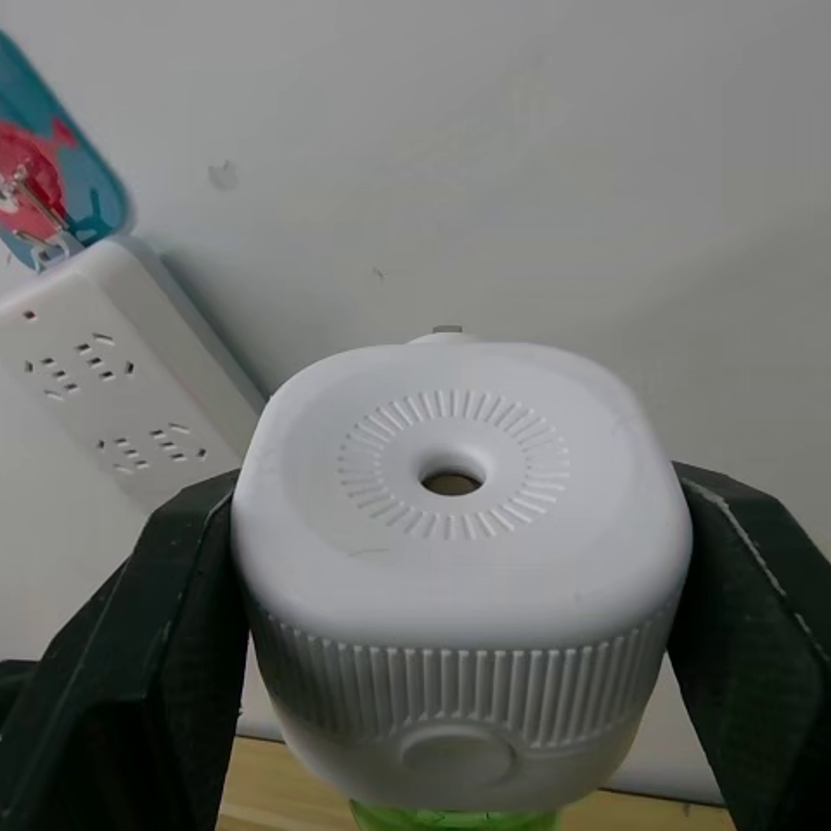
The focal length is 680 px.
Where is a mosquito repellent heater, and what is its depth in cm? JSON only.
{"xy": [461, 520], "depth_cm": 8.1}
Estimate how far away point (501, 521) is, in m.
0.080
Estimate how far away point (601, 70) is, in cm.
16.6
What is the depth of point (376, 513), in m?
0.081
